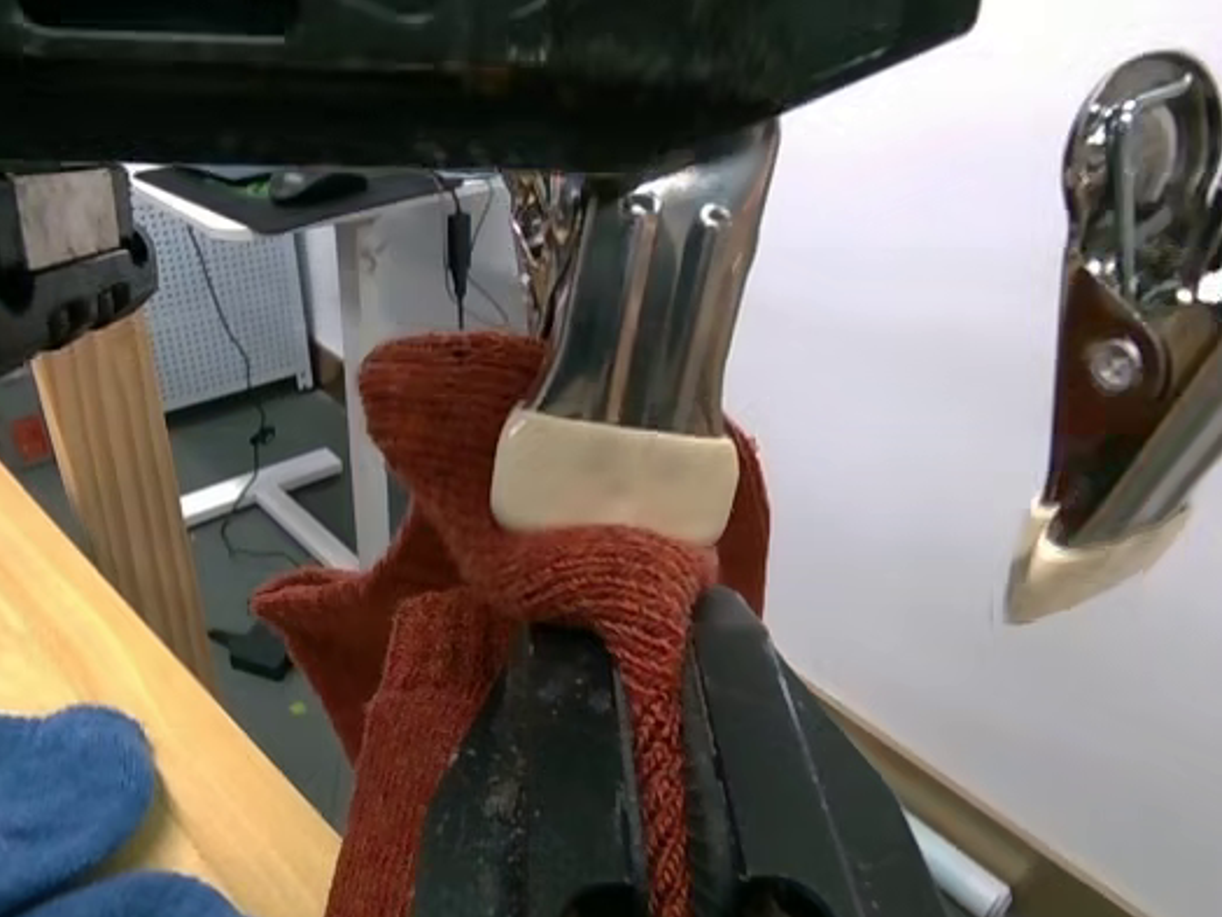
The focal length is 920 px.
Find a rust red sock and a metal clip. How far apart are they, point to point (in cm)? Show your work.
Rust red sock: at (420, 731), depth ≈ 9.8 cm
Metal clip: at (628, 346), depth ≈ 7.7 cm
Gap across the image ≈ 4.3 cm
Depth gap = 9.8 - 7.7 = 2.1 cm
Total distance = √(gap across the image² + depth gap²) = √(4.3² + 2.1²) = 4.8 cm
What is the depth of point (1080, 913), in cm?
94.5
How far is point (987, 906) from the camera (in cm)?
98.6
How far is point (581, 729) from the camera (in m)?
0.07
